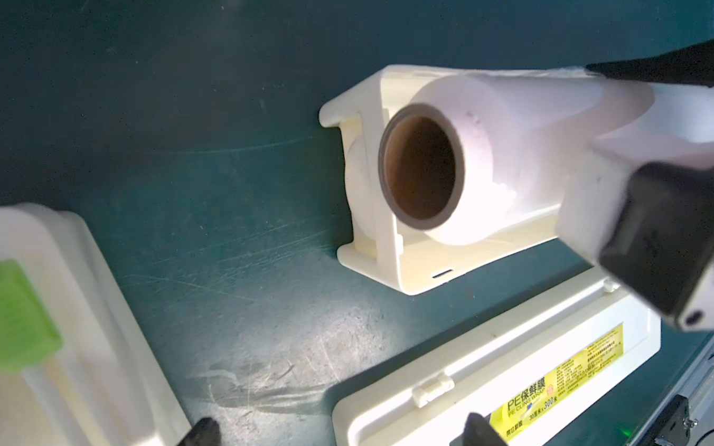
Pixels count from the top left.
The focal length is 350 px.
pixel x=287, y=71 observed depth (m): 0.179
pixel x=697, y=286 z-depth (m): 0.079
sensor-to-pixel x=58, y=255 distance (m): 0.085
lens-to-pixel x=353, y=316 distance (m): 0.217
